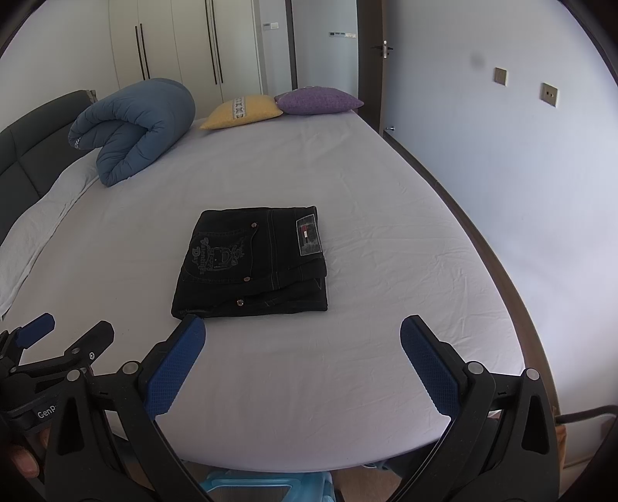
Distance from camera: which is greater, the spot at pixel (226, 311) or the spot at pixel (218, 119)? the spot at pixel (218, 119)
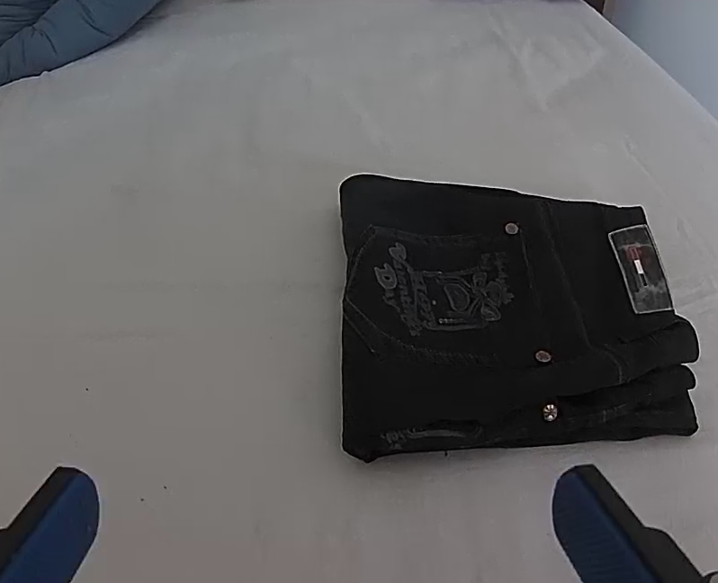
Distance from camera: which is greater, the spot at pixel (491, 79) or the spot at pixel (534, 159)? the spot at pixel (491, 79)
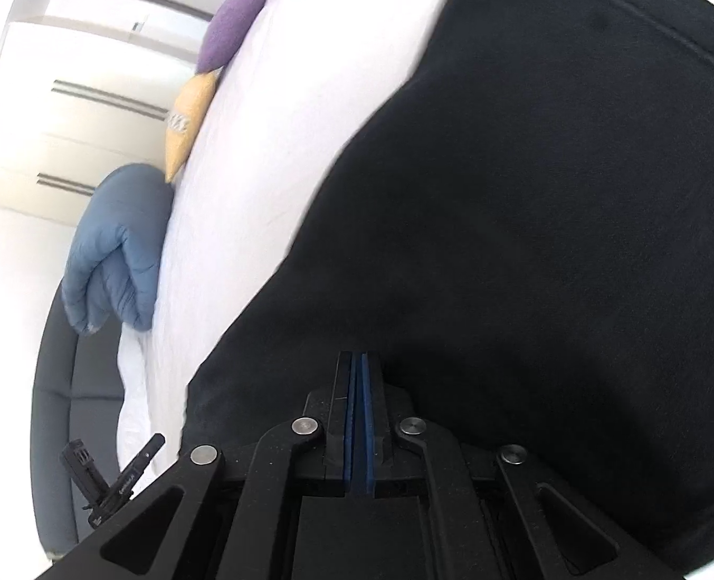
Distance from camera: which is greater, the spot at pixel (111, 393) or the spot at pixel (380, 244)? the spot at pixel (111, 393)
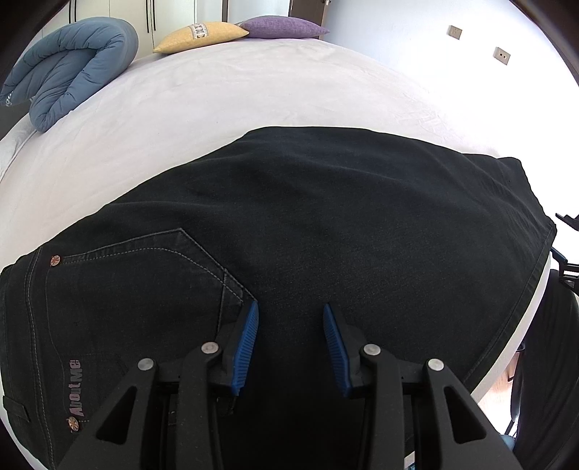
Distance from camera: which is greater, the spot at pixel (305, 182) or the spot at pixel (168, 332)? the spot at pixel (305, 182)
